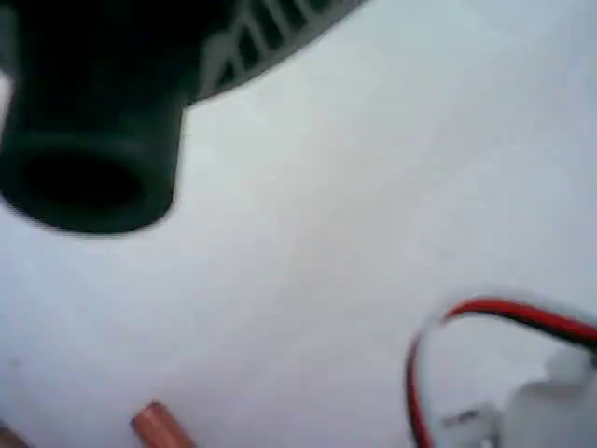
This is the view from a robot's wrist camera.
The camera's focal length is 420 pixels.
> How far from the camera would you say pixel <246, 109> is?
231 mm
